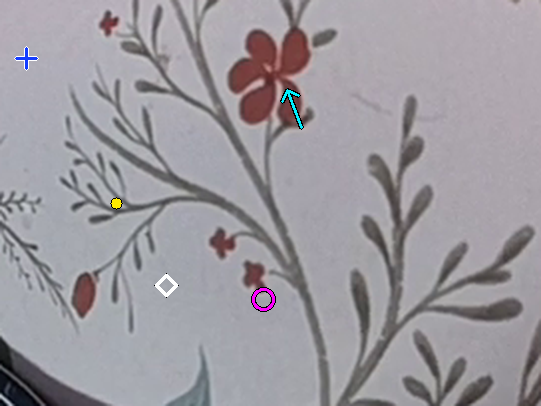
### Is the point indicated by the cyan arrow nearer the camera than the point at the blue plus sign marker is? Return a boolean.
True

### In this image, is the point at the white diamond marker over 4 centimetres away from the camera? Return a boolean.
True

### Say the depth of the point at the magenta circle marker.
8.7 centimetres.

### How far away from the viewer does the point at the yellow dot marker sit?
10.3 centimetres.

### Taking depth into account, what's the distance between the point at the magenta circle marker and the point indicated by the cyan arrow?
2.7 centimetres.

